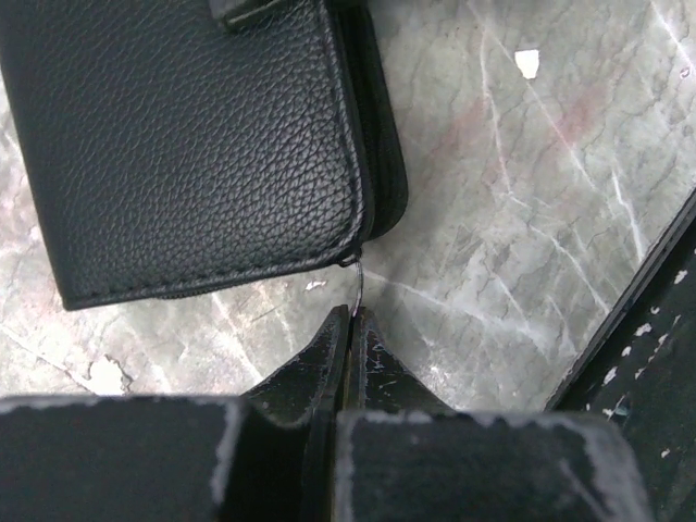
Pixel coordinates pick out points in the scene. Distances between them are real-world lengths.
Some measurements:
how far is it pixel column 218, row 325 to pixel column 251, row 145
6 cm
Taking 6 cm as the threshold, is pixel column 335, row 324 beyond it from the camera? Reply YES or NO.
YES
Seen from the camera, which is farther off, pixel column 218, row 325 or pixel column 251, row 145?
pixel column 218, row 325
